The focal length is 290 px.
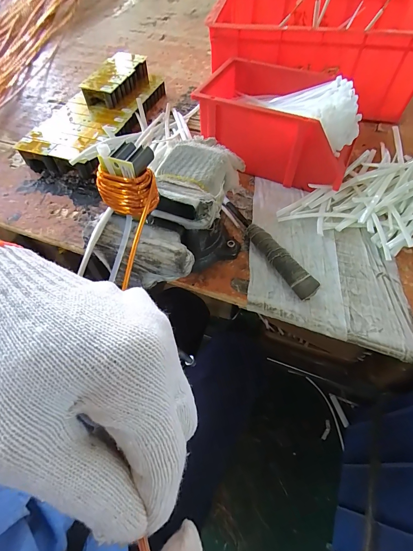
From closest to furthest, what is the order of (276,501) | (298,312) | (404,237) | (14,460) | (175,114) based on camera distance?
(14,460) → (298,312) → (404,237) → (175,114) → (276,501)

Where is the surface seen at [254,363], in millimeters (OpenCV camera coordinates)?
(193, 352, 1153)

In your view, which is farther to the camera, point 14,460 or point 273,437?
point 273,437

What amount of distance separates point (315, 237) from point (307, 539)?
3.008ft

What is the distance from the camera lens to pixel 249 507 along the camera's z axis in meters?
0.902

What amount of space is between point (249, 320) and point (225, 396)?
0.313m

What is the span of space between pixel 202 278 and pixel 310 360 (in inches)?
32.31

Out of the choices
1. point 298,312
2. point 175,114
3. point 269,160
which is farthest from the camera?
point 175,114

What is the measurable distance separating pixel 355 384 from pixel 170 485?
0.990 meters

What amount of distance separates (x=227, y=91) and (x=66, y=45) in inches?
25.40

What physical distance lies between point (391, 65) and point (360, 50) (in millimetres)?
64

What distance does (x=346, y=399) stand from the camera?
1.031 m

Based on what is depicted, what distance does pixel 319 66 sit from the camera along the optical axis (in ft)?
1.756

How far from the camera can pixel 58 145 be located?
50.7 centimetres

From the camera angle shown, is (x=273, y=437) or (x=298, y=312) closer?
(x=298, y=312)

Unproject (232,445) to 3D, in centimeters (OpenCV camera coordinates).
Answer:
(9.3, 61.1, 103.7)

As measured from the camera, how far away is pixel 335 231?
1.405 ft

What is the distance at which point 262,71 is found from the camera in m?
0.505

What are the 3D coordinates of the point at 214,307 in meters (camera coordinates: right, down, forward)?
(0.031, 0.116, 1.058)

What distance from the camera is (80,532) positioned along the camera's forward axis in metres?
0.314

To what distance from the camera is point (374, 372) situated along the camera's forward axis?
2.894ft

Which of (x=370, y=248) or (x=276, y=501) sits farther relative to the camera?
(x=276, y=501)

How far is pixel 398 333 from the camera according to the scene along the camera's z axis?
0.343 m
